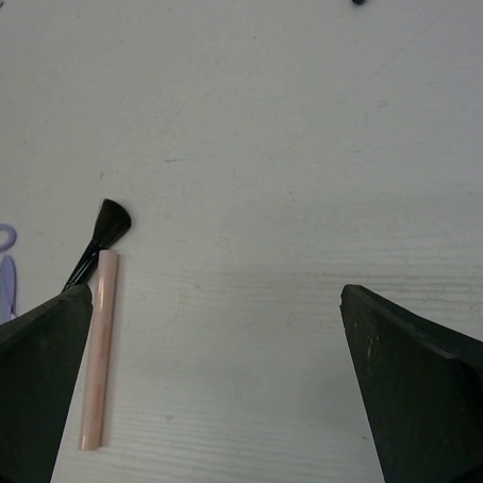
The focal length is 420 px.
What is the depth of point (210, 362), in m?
0.254
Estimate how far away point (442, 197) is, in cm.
23.3
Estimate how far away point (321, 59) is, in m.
0.289
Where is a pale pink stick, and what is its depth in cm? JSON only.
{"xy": [101, 320], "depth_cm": 28.1}
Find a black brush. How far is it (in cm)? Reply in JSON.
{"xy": [113, 222], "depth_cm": 30.2}
